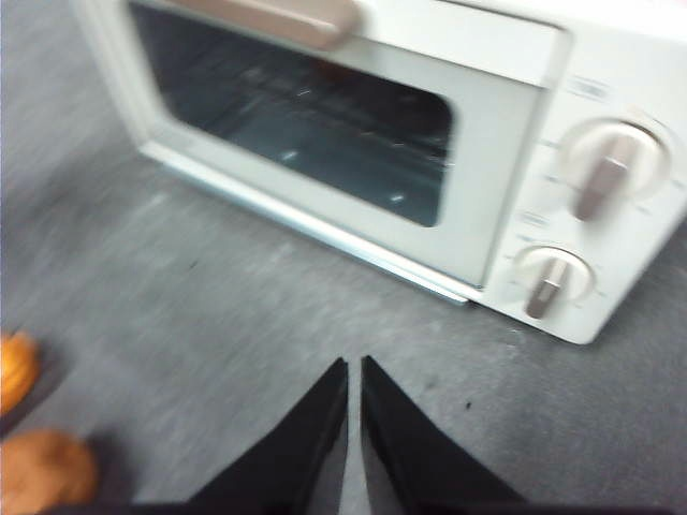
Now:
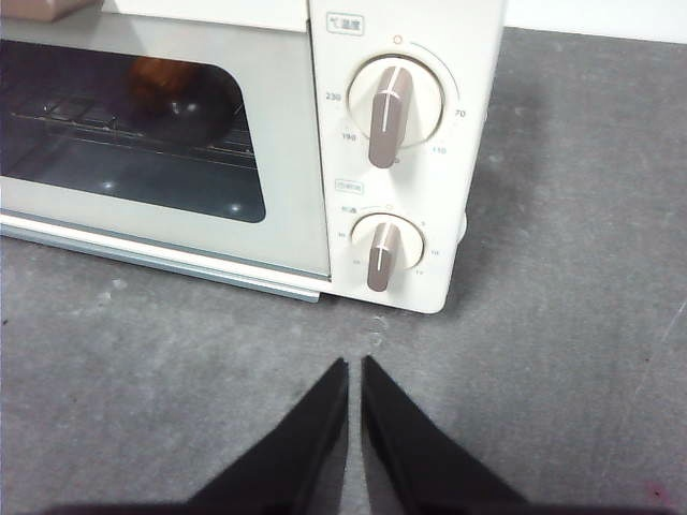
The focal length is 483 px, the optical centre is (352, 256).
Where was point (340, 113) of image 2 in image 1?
[549, 158]
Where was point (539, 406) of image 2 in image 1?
[666, 454]
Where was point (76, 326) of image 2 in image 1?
[249, 281]
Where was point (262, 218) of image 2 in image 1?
[432, 224]
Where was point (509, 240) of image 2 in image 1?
[664, 279]
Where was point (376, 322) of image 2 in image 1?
[512, 335]
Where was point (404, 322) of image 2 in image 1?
[541, 341]
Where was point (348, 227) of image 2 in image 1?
[516, 252]
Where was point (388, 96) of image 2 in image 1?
[616, 165]
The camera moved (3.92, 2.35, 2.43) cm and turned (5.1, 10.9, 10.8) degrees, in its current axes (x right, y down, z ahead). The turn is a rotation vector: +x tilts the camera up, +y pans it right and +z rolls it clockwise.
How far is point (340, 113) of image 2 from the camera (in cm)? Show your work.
In image 1: (549, 158)
Lens distortion: small
Corrected for the turn = (549, 158) rotated by (-5.1, -10.9, -10.8) degrees = (431, 182)
Parallax in x = 431 - 340 = 91 px
Pixels from centre = 431 - 352 = 79 px
Depth = (focal length * move right - pixels from centre * move ahead) / parallax = (483 * 3.92 - 79 * 2.43) / 91 = (1893.36 - 191.97) / 91 = 1701.39 / 91 = 18.7 cm
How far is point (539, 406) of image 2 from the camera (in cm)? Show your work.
In image 1: (666, 454)
Lens distortion: small
Corrected for the turn = (666, 454) rotated by (-5.1, -10.9, -10.8) degrees = (588, 432)
Parallax in x = 588 - 539 = 49 px
Pixels from centre = 588 - 352 = 236 px
Depth = (focal length * move right - pixels from centre * move ahead) / parallax = (483 * 3.92 - 236 * 2.43) / 49 = (1893.36 - 573.48) / 49 = 1319.88 / 49 = 26.9 cm
